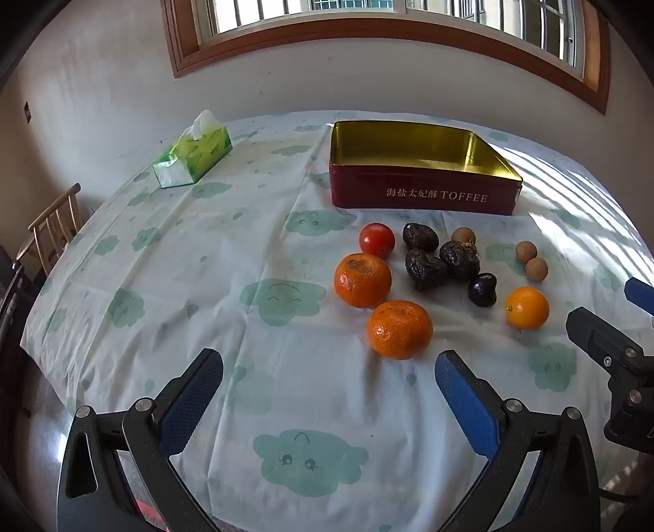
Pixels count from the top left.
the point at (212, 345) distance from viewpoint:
7 inches
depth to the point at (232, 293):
8 inches
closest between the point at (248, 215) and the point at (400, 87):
the point at (248, 215)
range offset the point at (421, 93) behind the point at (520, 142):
5 inches
